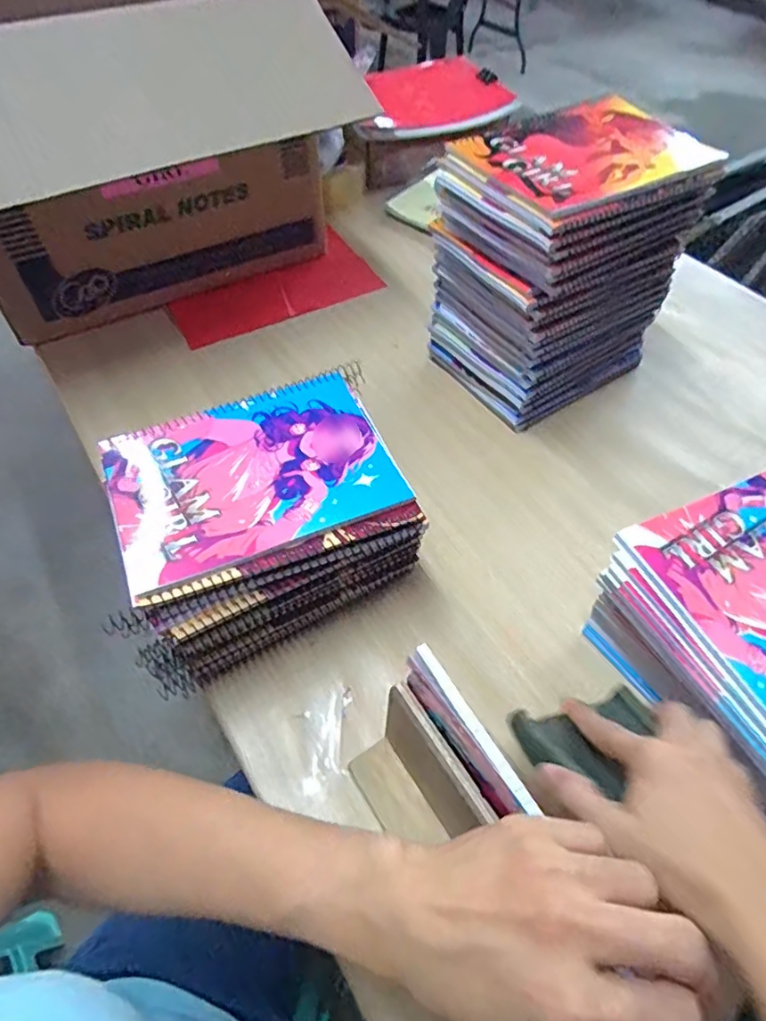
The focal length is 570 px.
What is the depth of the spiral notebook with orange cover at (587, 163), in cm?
49.7
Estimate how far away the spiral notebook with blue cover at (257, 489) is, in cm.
42.9
